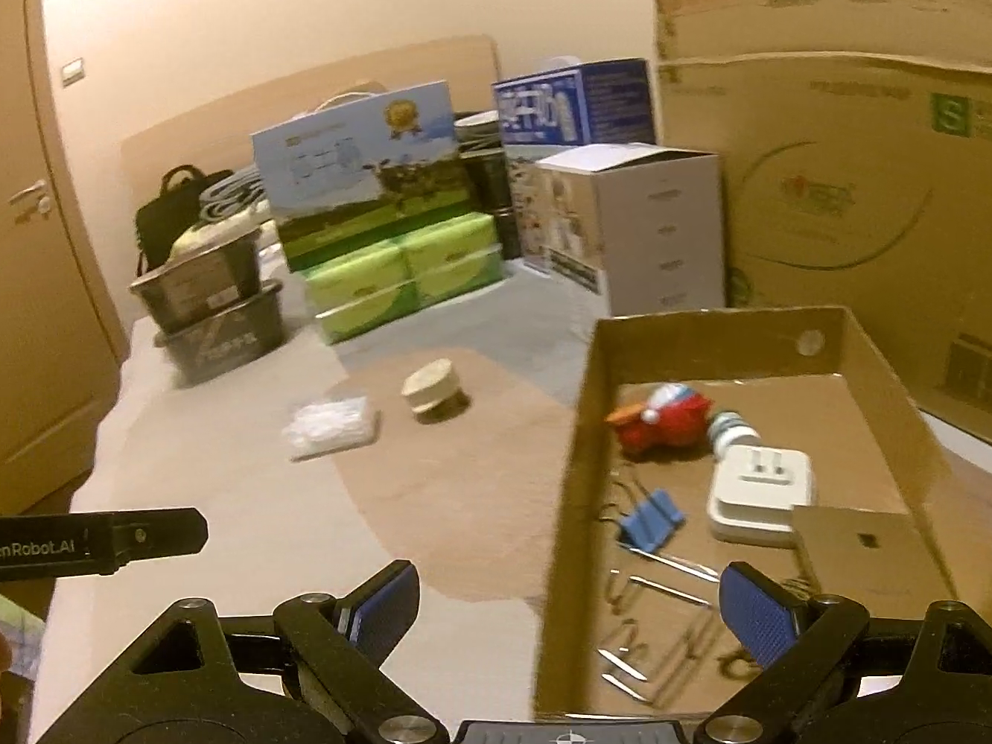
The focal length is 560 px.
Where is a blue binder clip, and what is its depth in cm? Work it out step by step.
Location: (652, 520)
Opposite edges: (620, 541), (651, 492)
Apparent size = √((651 − 620)² + (541 − 492)²) = 58 px
Real size ≈ 3.4 cm
Distance from the camera = focal length × real size ÷ apparent size = 560 × 3.4 ÷ 58 = 32.8 cm
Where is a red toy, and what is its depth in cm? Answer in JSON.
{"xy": [665, 421], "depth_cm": 36.7}
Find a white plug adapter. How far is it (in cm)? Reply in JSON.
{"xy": [758, 498], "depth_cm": 30.3}
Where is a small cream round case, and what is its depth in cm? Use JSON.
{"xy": [434, 386], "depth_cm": 45.6}
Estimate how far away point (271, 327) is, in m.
0.684
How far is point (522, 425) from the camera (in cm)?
45.0
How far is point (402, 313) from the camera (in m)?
0.687
